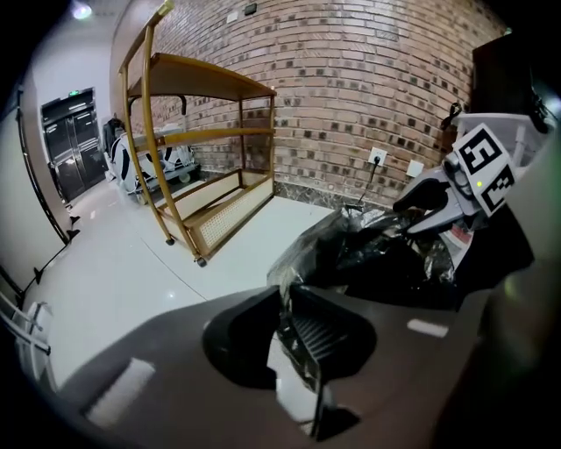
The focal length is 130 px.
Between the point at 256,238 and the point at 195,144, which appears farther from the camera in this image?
the point at 195,144

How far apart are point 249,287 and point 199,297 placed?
0.179m

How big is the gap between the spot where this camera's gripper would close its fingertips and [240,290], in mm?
384

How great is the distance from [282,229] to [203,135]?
524mm

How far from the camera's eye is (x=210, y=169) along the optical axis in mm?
1113

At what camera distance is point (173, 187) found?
1.119 meters

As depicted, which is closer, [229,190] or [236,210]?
[236,210]

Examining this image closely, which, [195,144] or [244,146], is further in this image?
[195,144]

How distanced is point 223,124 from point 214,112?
0.443ft

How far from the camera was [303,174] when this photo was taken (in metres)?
0.837

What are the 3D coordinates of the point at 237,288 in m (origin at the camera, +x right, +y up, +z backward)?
(-0.160, -0.230, -0.415)

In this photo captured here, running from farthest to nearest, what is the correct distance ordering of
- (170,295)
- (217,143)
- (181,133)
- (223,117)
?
(217,143)
(223,117)
(170,295)
(181,133)

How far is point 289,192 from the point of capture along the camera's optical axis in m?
0.930

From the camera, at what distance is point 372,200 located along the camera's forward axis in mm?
744

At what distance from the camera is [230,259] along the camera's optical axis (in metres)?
0.514

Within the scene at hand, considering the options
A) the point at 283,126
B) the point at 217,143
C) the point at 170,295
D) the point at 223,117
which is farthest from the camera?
the point at 217,143

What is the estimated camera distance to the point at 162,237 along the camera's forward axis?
573 millimetres

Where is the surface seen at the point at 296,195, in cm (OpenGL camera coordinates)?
(9.4, 18.6, -92.4)

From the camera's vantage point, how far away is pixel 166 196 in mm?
297

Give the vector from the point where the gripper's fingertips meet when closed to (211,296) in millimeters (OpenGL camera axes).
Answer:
(-250, -199, -272)

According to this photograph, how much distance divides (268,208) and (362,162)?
0.628 meters

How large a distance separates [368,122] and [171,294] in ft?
3.831

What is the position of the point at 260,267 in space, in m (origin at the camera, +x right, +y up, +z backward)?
(-0.088, -0.174, -0.496)

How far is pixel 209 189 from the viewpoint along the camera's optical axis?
0.719 m

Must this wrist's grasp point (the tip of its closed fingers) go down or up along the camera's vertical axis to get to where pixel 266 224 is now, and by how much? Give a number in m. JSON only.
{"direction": "up", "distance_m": 0.044}

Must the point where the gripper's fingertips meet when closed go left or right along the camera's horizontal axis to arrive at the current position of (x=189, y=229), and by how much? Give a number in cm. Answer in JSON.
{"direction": "left", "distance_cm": 31.3}

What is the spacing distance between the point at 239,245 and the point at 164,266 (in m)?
0.356
